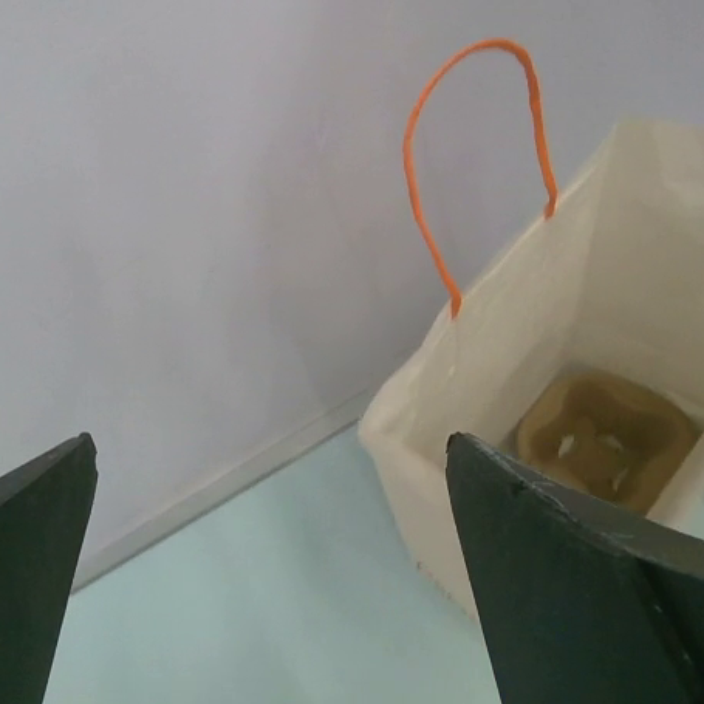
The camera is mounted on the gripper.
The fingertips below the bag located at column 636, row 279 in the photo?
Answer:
yes
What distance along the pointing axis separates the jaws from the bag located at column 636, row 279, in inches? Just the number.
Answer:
7.6
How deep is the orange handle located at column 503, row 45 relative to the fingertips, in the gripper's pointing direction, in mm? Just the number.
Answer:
315
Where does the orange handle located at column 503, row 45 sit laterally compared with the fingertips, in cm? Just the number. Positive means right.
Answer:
14.5
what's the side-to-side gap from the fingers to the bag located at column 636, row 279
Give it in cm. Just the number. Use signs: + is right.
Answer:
21.9
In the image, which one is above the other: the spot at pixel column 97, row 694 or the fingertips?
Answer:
the fingertips
